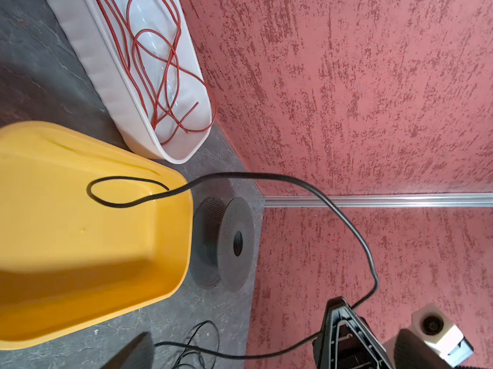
If the yellow tray seen at column 43, row 262 were picked up and set down at the grey spool seen at column 222, row 227, it would have traveled across the image to the right.
the depth move for the grey spool seen at column 222, row 227 to reach the yellow tray seen at column 43, row 262, relative to the camera, is closer
